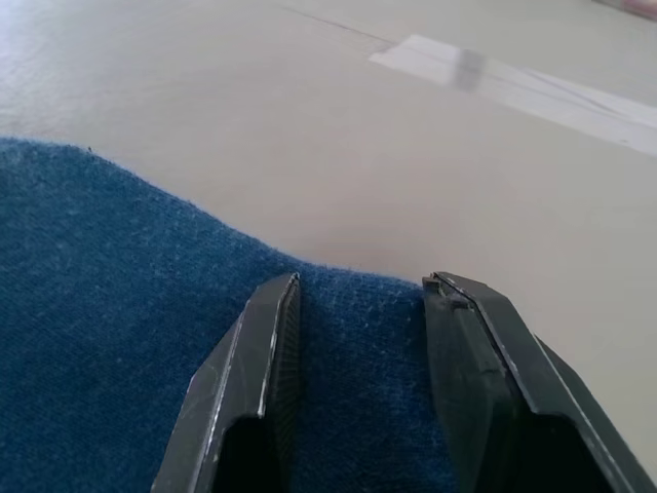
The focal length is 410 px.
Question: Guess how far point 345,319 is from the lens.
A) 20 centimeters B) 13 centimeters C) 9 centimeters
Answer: C

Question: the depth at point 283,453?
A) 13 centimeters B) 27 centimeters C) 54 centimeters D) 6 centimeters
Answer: D

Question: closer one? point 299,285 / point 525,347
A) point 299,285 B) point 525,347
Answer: B

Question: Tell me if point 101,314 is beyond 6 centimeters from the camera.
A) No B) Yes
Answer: B

